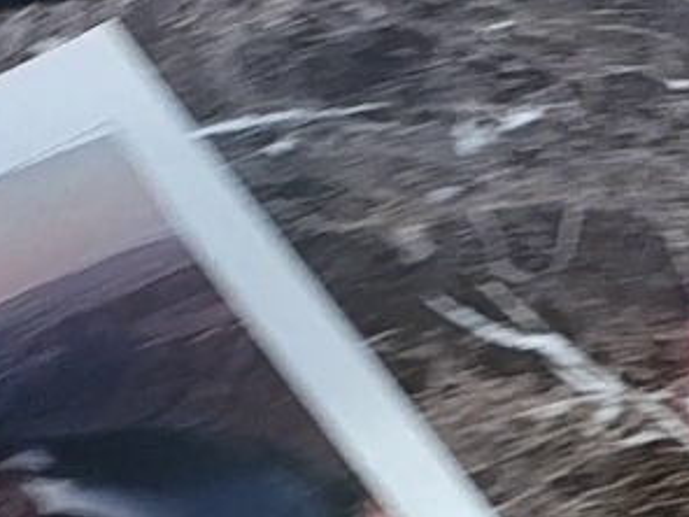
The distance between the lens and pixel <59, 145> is twelve inches.
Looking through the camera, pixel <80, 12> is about thirteen inches away.
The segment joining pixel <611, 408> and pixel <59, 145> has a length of nine inches.
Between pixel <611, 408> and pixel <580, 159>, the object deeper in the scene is pixel <580, 159>.
